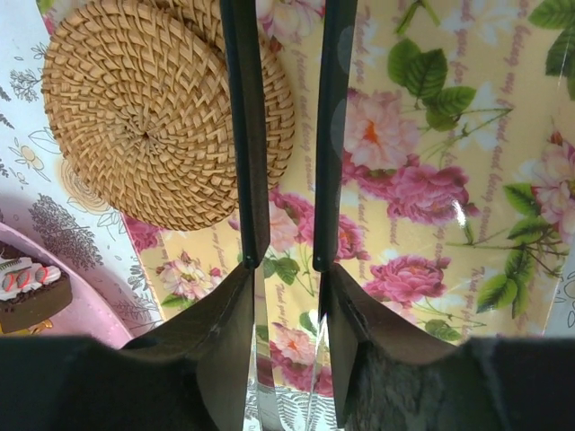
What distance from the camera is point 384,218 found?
0.17 meters

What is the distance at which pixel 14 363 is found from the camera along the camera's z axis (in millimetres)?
33

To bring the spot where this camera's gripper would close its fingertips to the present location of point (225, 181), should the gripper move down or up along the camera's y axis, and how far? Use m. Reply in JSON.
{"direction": "up", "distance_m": 0.035}

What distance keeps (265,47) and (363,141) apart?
53 millimetres

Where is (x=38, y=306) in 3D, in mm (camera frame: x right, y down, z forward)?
(-181, 66, 282)

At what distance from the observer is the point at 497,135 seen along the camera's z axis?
141mm

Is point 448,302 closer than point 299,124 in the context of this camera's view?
No

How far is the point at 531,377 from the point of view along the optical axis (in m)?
0.03

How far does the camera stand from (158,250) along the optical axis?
0.780 feet

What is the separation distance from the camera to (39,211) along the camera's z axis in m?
0.27

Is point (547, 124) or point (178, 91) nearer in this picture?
point (547, 124)

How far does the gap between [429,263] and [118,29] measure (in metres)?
0.17

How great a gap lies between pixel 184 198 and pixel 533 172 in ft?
0.49

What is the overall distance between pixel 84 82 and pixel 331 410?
0.832 feet

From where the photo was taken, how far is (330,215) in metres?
0.12

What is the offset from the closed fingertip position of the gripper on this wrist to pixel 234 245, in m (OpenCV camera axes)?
(-0.030, -0.003, 0.066)

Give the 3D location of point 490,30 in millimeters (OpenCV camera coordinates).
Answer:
(66, -60, 126)

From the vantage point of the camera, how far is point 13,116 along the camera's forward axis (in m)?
0.23

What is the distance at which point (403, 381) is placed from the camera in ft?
0.15

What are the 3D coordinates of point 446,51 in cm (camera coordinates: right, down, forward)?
(5.5, -5.6, 13.3)

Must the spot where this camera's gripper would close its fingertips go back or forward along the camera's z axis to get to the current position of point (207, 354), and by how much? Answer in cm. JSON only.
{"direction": "back", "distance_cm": 8.6}

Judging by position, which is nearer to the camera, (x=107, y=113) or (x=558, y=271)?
(x=558, y=271)

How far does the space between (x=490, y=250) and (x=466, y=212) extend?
2.1 cm

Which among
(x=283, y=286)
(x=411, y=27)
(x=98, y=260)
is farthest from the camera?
(x=98, y=260)

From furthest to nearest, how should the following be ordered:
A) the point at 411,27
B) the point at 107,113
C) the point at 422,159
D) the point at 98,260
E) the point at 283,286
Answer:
the point at 98,260 > the point at 283,286 > the point at 107,113 > the point at 422,159 > the point at 411,27

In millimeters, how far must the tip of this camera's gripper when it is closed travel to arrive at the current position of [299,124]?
59

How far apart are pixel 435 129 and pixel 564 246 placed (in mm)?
64
